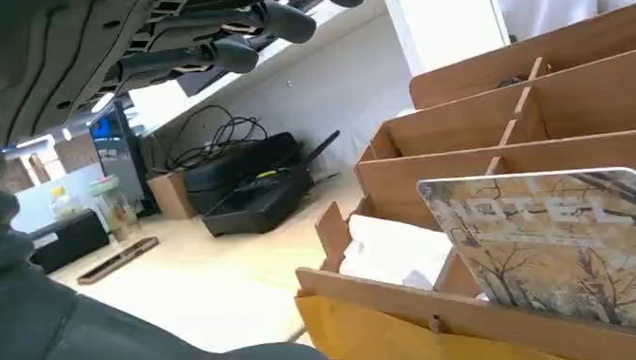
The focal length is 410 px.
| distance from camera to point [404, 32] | 16.8in. |
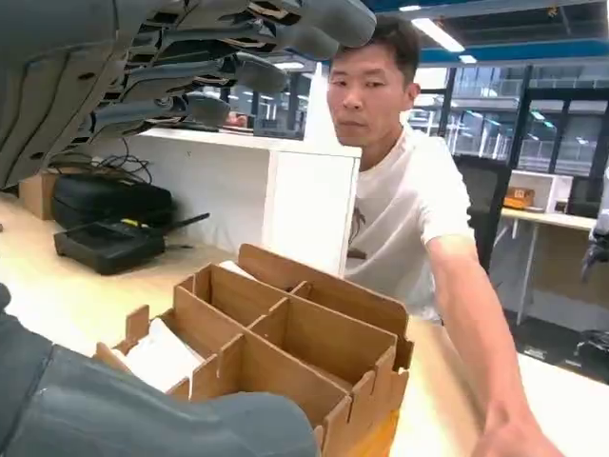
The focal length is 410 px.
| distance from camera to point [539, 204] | 113.3in. |
